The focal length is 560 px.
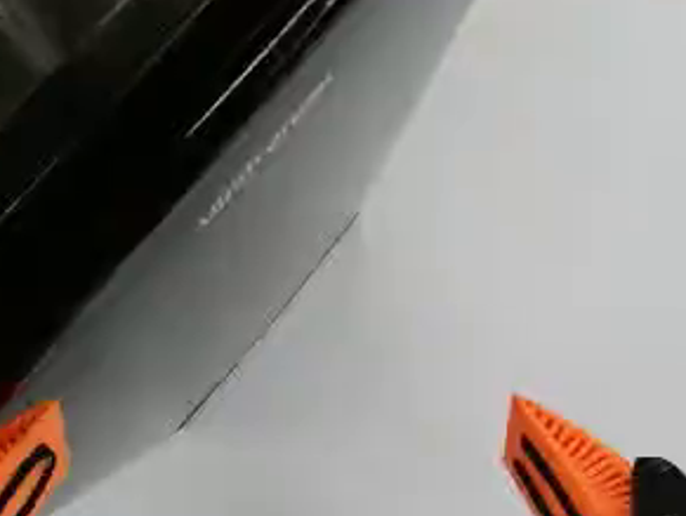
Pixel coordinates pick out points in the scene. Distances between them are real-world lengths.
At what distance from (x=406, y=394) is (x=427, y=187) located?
34.9 centimetres

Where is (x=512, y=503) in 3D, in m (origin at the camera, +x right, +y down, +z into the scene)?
(0.266, 0.391, 0.902)

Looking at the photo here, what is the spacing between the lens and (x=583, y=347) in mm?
965

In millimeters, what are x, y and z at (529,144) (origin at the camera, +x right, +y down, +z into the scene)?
(310, -189, 1008)

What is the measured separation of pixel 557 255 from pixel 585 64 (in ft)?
1.13

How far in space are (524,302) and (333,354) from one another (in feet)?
1.08

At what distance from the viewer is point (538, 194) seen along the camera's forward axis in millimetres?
1000

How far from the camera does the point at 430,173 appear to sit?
38.89 inches

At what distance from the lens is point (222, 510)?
0.82 m

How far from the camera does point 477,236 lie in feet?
3.21

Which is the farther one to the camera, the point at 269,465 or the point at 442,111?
the point at 442,111

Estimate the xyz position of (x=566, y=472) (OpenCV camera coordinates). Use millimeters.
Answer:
(56, 55, 146)

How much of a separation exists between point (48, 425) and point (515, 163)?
94.3cm

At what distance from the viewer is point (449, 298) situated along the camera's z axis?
3.113ft

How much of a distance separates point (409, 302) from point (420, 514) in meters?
0.33

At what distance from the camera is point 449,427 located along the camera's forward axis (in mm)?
902

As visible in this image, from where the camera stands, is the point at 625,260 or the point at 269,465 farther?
the point at 625,260

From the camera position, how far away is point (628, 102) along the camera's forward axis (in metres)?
1.05

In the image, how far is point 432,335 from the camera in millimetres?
929

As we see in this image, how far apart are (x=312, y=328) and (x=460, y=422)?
280 mm
